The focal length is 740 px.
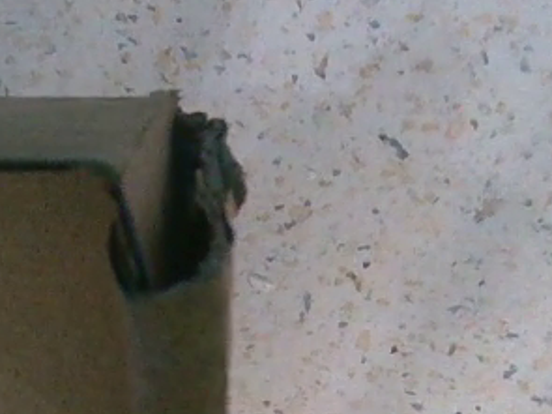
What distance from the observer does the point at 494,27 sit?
0.17m

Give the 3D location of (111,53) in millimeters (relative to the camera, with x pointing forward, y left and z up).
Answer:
(181, 41, 37)

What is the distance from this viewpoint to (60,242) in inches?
3.51

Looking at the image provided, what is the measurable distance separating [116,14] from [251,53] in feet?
0.11

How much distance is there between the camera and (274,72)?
0.18m

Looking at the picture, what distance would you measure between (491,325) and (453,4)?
7.2 centimetres

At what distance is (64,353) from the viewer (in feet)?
0.31

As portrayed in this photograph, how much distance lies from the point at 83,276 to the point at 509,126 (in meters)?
0.11

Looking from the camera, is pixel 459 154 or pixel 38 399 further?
pixel 459 154

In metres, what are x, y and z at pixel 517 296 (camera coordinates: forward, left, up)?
(0.175, -0.055, -0.021)

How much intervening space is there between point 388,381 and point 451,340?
0.060ft

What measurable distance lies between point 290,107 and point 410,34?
30mm

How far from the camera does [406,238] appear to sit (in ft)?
0.58

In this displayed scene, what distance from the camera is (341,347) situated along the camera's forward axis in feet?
0.60

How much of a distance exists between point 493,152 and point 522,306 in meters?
0.04

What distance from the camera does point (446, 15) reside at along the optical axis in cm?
17.0

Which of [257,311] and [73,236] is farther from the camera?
[257,311]

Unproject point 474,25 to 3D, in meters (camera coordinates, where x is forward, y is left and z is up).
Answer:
(0.169, -0.042, 0.038)

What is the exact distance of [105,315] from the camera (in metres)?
0.09

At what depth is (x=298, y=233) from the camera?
0.594ft
